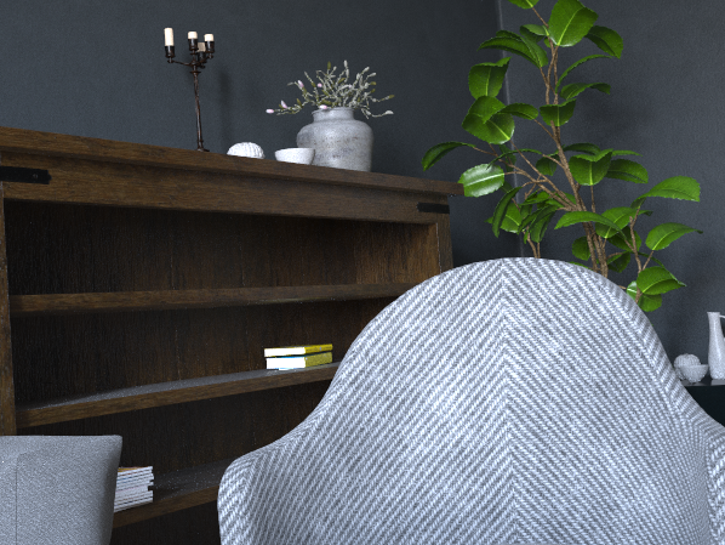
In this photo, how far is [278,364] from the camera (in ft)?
10.5

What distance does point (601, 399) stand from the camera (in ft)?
4.79

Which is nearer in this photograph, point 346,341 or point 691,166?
point 346,341

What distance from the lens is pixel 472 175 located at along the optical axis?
152 inches

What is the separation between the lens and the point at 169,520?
298 cm

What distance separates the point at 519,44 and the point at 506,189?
1.88ft

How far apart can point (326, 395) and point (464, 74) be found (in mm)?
3361

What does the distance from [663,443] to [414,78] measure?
3152 mm

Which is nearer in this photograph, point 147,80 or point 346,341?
point 147,80

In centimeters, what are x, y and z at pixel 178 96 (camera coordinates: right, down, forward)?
(-54, -52, 322)

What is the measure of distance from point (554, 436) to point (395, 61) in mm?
2927

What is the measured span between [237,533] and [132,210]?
1.74 m

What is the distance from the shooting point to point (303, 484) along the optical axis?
1465 millimetres

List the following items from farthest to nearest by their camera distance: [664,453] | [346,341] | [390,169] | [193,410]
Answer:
1. [390,169]
2. [346,341]
3. [193,410]
4. [664,453]

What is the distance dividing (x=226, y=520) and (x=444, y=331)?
42 cm

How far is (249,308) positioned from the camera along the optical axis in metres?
3.32

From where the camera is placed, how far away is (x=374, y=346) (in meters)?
1.55

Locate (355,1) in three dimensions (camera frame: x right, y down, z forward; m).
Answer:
(-0.02, -1.02, 4.04)

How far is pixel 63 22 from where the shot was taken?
9.47 feet

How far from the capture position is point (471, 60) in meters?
4.75

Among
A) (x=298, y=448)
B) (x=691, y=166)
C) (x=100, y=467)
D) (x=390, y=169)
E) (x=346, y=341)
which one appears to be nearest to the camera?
(x=298, y=448)

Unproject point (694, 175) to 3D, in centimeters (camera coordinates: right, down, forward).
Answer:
(141, -41, 449)

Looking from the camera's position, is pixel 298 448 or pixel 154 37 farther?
pixel 154 37
